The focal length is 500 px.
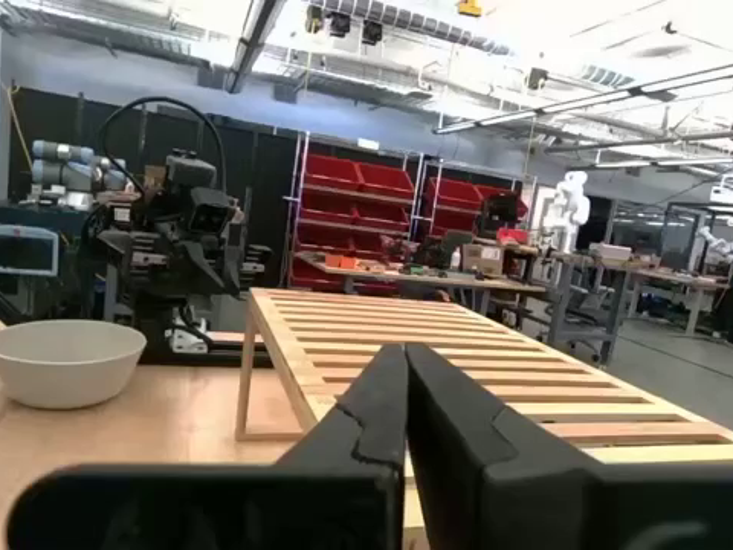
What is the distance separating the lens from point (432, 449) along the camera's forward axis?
0.079 metres

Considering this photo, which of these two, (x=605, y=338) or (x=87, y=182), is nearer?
(x=87, y=182)

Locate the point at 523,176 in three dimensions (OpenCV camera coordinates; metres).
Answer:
(1.656, -1.045, 5.275)

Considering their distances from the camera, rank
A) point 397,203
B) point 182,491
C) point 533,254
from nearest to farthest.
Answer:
point 182,491
point 533,254
point 397,203

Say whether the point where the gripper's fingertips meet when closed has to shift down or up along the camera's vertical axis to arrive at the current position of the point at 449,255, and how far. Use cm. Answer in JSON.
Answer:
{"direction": "up", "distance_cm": 15.9}

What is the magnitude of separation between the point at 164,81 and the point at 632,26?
14.323 feet

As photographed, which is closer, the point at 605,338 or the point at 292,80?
the point at 605,338

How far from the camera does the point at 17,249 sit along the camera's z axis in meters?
2.336

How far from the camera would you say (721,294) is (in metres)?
5.809

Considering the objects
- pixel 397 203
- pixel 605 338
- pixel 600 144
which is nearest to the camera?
pixel 605 338

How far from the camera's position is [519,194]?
4.747 meters

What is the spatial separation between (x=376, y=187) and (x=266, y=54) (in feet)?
6.511

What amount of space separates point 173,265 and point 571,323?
4.154m

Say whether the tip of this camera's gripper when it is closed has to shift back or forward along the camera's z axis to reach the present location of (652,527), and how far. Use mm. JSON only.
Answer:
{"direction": "back", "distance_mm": 73}

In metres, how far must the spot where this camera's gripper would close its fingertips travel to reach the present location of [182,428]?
0.499

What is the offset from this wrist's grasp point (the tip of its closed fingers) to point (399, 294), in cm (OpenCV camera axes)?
(21.3, 11.1, 326.9)

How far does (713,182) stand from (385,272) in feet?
15.254

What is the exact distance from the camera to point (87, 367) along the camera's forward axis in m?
0.519

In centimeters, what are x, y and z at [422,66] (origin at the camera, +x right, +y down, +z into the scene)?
(55.6, -209.4, 496.5)

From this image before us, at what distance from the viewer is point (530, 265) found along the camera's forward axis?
3672mm

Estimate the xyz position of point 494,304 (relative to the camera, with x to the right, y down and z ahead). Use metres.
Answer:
(1.066, 0.250, 4.165)

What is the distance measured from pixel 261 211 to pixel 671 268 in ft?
15.205

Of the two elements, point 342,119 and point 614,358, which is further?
point 342,119

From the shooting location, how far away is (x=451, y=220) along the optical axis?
483.0 centimetres

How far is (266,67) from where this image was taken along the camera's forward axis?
5.075 meters

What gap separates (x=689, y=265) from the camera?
222.80 inches

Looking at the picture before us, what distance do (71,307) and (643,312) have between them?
6.575m
